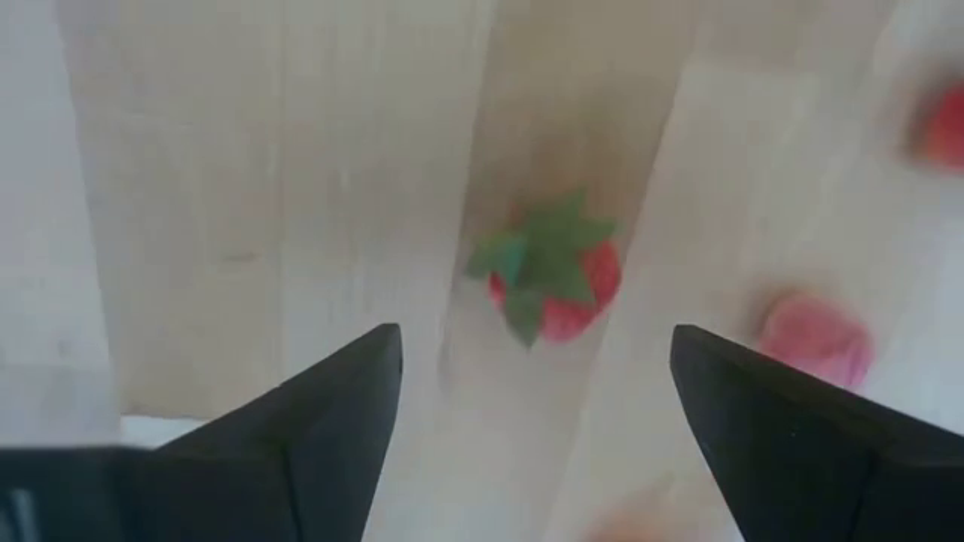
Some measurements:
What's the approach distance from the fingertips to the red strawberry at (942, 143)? 1.7 inches
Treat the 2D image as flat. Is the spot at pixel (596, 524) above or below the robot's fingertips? below
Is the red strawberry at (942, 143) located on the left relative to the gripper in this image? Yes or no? no
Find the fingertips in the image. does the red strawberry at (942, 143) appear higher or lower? higher
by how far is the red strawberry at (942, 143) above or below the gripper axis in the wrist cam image 1.7 inches up
